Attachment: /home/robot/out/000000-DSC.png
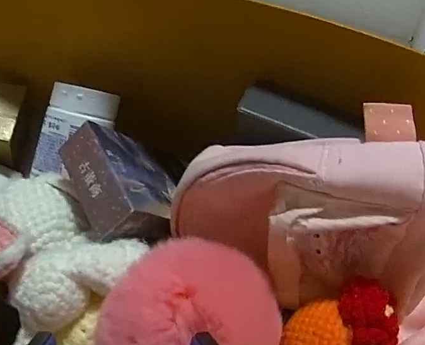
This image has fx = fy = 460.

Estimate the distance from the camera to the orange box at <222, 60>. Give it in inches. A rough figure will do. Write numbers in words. Nine inches
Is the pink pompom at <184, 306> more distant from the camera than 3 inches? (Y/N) Y
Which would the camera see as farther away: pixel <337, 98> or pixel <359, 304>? Pixel <337, 98>
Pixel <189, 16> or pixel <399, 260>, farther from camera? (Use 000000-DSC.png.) Pixel <189, 16>
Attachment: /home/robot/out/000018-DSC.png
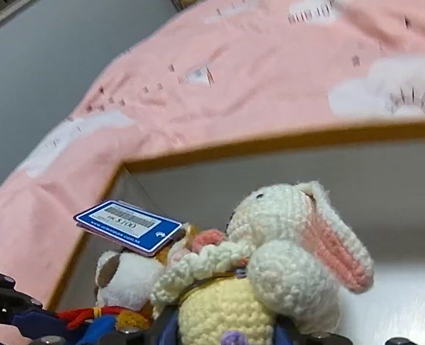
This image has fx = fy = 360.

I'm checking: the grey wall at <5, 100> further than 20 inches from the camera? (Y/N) Y
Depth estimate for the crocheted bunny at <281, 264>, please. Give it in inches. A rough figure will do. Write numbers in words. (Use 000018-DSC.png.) Four inches
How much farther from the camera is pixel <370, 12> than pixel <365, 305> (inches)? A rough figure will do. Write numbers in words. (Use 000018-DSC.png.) Eleven inches
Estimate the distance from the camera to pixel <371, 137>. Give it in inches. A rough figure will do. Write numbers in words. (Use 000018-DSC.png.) Seven inches
